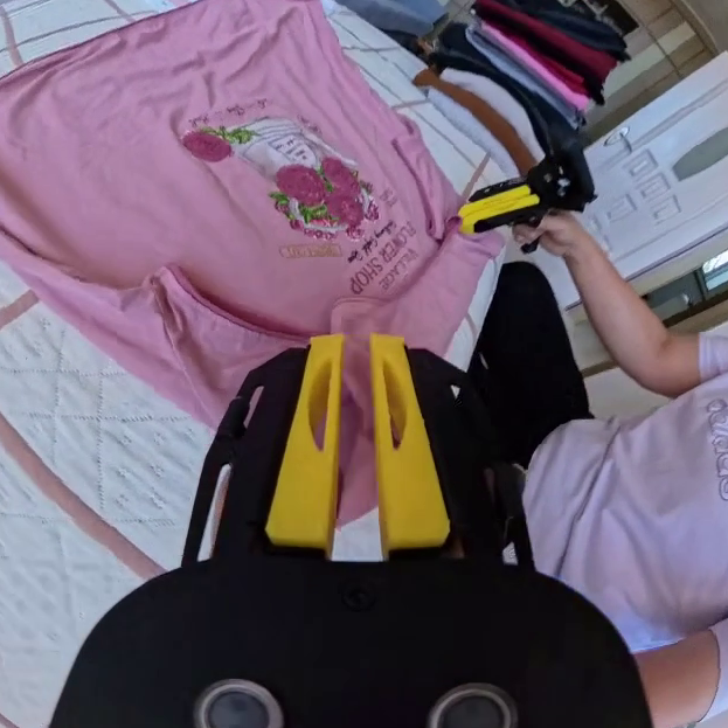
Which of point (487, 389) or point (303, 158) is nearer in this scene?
point (303, 158)

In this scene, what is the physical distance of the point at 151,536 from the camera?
14.4 cm

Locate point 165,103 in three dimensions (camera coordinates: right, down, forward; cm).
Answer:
(-19.6, -25.7, 22.2)

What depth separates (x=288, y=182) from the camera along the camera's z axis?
273mm

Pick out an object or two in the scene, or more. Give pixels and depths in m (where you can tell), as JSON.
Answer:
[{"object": "person", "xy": [716, 496]}, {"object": "light pink short-sleeve shirt", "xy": [132, 120], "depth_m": 0.199}, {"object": "quilted bed", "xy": [14, 472]}]

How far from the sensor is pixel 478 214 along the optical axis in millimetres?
356

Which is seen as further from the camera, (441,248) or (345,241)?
(441,248)

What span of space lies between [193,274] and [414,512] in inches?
8.16

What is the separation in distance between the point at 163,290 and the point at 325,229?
6.27 inches

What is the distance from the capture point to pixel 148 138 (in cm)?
20.5

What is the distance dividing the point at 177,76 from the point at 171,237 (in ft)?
0.800

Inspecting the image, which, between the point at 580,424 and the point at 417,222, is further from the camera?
the point at 580,424

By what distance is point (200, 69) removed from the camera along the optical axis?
0.848ft

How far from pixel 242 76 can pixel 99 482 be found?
453 millimetres

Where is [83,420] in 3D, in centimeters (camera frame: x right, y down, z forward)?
(-15.5, 3.4, 14.0)

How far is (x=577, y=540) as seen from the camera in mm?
328

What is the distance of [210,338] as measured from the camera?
0.195 metres

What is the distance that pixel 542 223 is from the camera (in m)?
0.358
